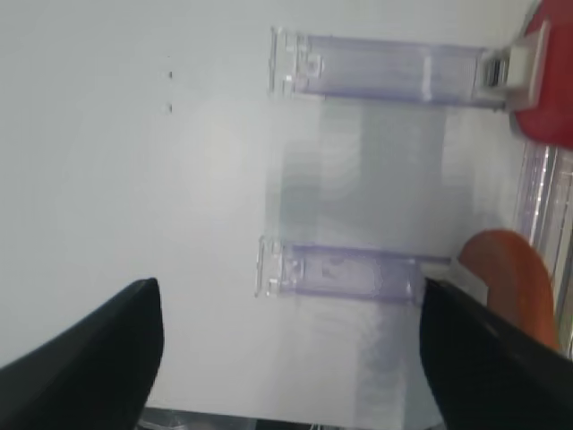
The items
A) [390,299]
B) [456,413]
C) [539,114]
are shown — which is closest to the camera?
[456,413]

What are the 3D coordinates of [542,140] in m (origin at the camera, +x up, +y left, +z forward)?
(0.030, -0.138, 0.240)

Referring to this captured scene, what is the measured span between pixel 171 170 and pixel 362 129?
12.7cm

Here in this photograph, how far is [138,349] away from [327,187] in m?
0.195

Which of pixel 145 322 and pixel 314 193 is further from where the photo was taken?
pixel 314 193

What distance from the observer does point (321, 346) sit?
0.302 meters

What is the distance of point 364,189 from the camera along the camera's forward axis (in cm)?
28.5

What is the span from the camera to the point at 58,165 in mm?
291

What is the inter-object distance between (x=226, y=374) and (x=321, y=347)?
2.73 inches

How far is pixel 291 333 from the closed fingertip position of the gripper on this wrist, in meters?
0.193

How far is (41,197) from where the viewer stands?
295 millimetres

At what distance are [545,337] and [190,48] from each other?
246 mm

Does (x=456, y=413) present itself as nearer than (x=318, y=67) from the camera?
Yes

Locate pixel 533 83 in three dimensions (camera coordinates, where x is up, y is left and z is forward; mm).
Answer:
(57, -126, 228)

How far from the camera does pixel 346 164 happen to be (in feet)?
0.928

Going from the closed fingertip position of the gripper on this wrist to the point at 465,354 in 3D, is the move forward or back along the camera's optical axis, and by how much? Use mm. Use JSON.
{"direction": "back", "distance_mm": 27}

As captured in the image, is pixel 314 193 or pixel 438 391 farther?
pixel 314 193

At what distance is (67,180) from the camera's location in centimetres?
29.2

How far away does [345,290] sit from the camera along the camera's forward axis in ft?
0.970

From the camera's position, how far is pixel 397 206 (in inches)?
11.25

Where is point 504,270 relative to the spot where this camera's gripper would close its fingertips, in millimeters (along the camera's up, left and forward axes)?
(-9, -106, 98)

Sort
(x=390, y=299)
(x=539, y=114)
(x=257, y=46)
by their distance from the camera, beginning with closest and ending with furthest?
(x=539, y=114) → (x=257, y=46) → (x=390, y=299)

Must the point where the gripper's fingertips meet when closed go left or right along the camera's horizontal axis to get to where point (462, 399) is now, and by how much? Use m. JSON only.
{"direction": "right", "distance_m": 0.037}

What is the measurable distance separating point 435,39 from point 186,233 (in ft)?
0.656

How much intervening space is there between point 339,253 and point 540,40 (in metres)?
0.164

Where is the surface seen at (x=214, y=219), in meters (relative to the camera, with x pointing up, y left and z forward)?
(-0.016, 0.049, 0.292)

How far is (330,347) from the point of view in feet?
0.991
